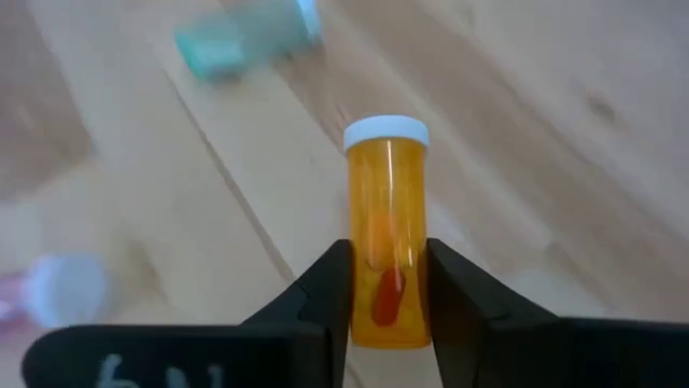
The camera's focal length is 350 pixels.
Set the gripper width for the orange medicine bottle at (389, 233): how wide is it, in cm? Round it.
2

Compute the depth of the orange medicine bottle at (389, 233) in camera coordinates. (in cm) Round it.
9

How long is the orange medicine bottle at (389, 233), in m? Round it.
0.06

